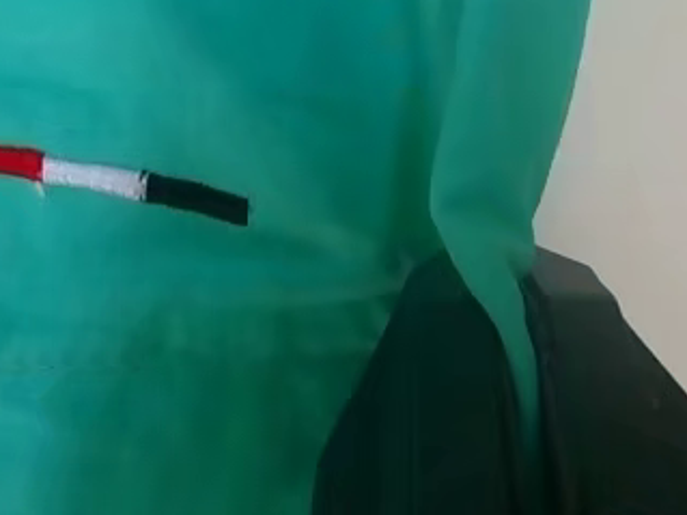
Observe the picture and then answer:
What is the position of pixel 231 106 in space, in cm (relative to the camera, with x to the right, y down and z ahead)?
(-1.2, -1.7, 9.6)

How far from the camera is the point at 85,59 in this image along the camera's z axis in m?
0.097

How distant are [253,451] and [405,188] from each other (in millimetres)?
33

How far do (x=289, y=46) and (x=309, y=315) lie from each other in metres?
0.031

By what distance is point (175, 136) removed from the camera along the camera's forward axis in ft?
0.317

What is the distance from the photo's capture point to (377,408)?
0.225ft

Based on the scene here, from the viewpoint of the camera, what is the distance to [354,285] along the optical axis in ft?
0.312

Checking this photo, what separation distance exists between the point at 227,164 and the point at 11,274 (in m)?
0.027

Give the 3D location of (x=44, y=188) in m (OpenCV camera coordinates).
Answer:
(-0.033, -0.008, 0.098)

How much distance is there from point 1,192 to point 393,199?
4.4 cm

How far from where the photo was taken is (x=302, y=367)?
3.77 inches

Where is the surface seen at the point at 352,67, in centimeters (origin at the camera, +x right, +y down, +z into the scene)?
(0.1, -2.1, 9.5)

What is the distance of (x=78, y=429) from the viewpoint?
0.317ft

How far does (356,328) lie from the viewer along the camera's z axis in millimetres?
95

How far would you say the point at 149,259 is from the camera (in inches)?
3.82

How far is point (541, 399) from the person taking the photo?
6.7 cm
